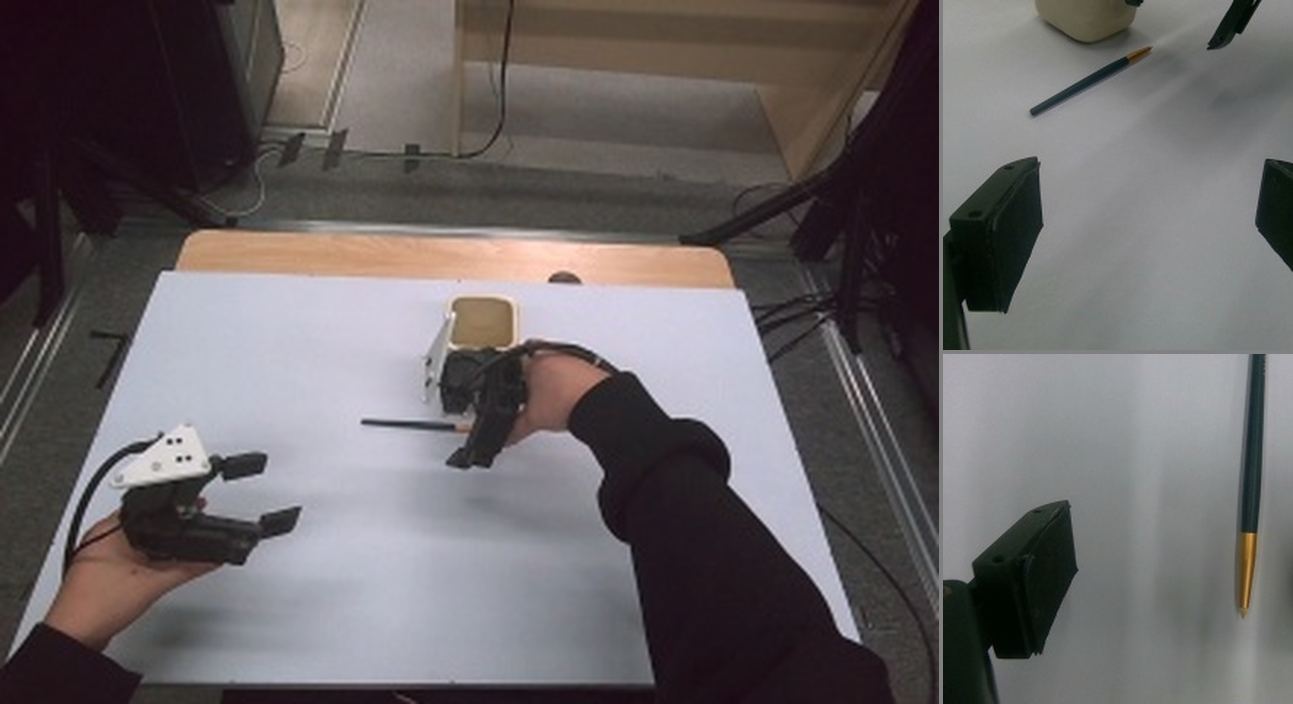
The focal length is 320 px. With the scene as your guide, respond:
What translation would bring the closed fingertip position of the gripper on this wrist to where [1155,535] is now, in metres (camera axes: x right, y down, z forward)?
(-0.008, -0.003, 0.039)

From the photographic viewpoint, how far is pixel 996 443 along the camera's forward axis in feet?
0.510

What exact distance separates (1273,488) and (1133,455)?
69mm

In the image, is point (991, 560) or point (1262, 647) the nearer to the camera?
point (991, 560)

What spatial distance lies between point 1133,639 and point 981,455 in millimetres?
111

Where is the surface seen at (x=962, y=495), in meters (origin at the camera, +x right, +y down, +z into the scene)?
(-0.070, -0.015, 0.158)

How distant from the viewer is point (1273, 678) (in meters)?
0.145

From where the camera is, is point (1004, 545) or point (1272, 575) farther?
point (1272, 575)

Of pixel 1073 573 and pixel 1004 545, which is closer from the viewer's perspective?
pixel 1004 545

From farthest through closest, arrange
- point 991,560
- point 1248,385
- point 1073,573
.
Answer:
point 1248,385 > point 1073,573 > point 991,560

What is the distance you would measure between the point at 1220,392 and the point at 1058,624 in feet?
0.438

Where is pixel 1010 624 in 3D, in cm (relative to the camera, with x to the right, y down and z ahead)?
(-2.3, 2.1, 7.4)

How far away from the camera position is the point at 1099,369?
149 millimetres

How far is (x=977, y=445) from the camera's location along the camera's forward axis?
15.6 cm

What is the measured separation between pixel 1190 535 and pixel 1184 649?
5.5cm

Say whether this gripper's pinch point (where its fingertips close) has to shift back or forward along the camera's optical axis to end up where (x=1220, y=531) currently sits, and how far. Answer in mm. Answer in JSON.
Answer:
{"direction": "forward", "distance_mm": 36}

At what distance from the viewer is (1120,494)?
0.150 metres

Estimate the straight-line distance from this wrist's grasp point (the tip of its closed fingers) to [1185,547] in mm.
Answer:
38

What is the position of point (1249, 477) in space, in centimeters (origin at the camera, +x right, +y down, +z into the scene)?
(6.1, -2.4, 14.0)

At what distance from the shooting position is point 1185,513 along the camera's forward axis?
14.7 centimetres

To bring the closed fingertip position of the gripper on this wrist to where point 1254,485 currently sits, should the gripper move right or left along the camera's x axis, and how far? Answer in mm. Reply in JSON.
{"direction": "right", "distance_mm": 37}

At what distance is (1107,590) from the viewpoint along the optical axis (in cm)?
15.2

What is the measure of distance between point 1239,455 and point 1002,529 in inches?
4.59

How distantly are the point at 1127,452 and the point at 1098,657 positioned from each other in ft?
0.322

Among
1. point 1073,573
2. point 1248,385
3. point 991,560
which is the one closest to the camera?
point 991,560

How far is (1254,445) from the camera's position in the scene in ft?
0.458

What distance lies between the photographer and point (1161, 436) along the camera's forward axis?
14.7 centimetres
